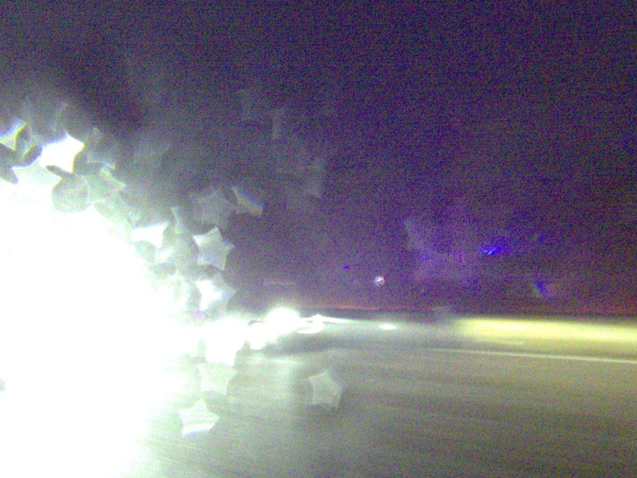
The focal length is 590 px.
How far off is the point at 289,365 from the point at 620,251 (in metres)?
17.8

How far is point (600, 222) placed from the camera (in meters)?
24.6

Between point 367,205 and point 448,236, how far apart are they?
153 ft

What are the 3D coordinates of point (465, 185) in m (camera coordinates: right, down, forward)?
(17.77, -6.33, 75.95)

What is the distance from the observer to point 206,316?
48.1 feet

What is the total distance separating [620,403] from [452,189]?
70535mm

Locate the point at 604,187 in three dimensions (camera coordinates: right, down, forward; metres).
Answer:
(10.88, -1.87, 24.46)

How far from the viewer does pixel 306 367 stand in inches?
425

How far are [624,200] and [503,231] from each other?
14.7 feet

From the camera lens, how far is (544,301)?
2547 centimetres

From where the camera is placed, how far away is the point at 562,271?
25.3 m

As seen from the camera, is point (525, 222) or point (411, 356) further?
point (525, 222)

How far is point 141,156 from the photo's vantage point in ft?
7.75

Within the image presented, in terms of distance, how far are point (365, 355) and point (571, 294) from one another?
49.8 feet

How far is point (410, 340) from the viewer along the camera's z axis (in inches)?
591

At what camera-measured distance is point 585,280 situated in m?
24.8

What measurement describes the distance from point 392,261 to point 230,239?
1430 inches

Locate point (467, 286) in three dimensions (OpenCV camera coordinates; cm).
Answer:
(656, 211, 2725)

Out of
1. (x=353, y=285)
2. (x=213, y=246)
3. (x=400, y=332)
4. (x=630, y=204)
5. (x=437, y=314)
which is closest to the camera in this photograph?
(x=400, y=332)

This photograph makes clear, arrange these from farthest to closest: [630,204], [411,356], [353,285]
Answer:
[353,285] > [630,204] > [411,356]

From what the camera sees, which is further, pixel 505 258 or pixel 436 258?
pixel 436 258

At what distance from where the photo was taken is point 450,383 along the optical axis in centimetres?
912
